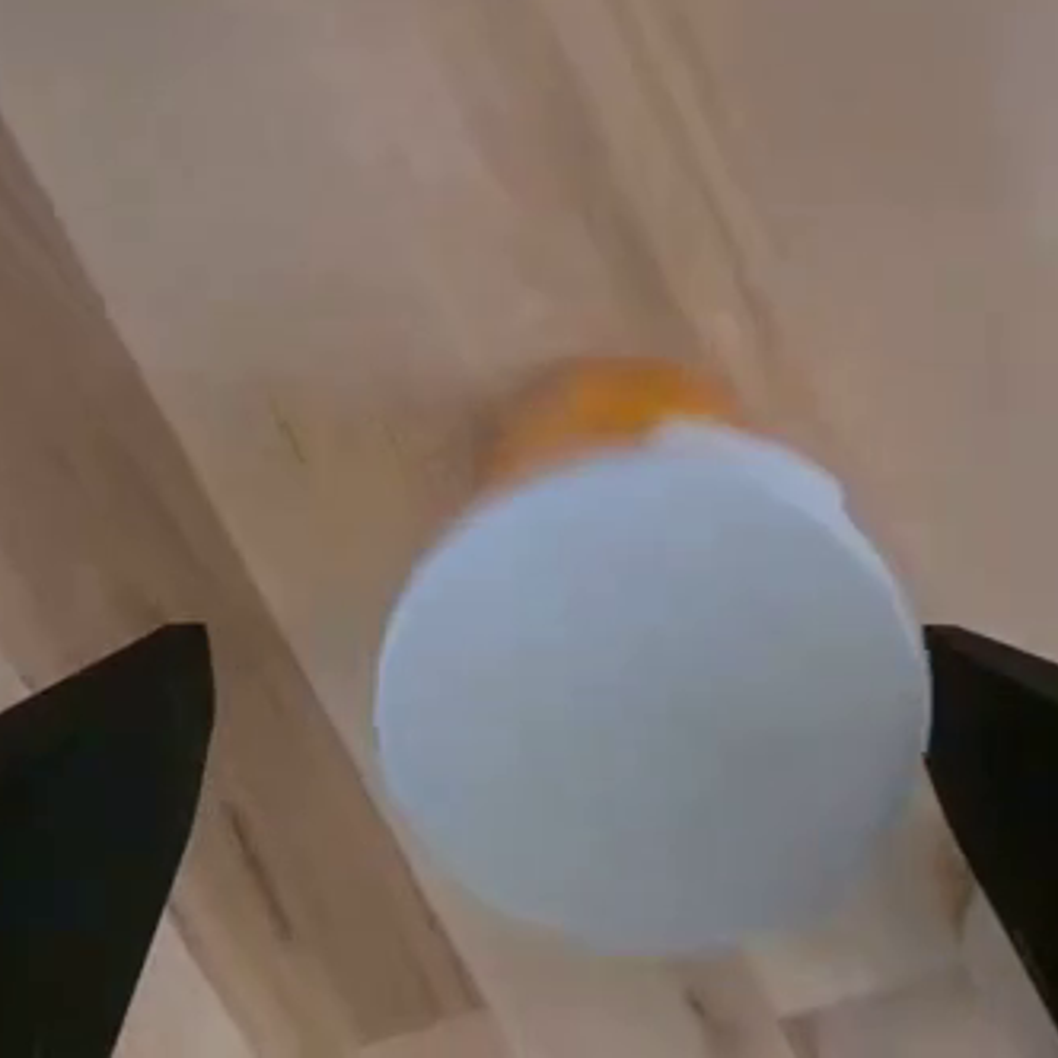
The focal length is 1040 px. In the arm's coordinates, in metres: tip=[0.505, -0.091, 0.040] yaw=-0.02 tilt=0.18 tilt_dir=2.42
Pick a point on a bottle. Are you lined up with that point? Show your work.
Bottle: pixel (654, 677)
Where the gripper would land: (574, 663)
Offset right in the image ≈ 0.007 m
Offset up in the image ≈ 0.010 m
Image right, in the arm's axes = (cos(yaw), sin(yaw)) = (cos(-0.02), sin(-0.02)) = (1.000, -0.020)
Image up, in the arm's axes = (-sin(yaw), cos(yaw)) = (0.020, 1.000)
Move = offset right * image right + offset up * image up = 0.007 * (1.000, -0.020) + 0.010 * (0.020, 1.000) = (0.007, 0.010) m
Target = tip + move = (0.505, -0.091) + (0.007, 0.010) = (0.512, -0.081) m
Length of the move = sqrt(0.007^2 + 0.010^2) = 0.012 m
Lined up (within 0.02 m)? 0.012 < 0.02, so yes
